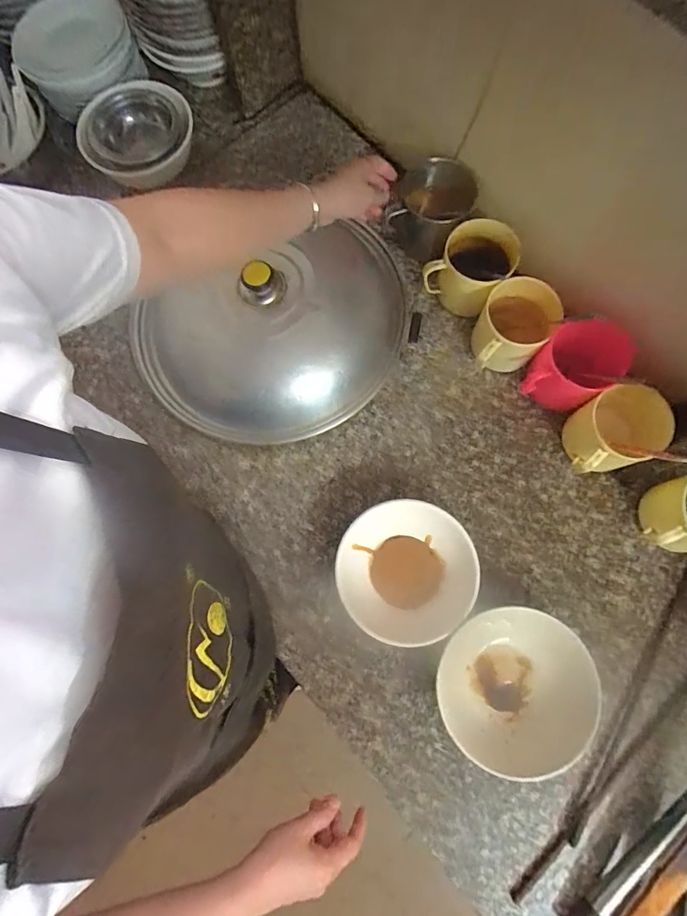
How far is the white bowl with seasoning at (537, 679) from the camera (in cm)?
56.8
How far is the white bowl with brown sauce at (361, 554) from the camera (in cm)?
59.9
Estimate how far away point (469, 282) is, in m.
0.633
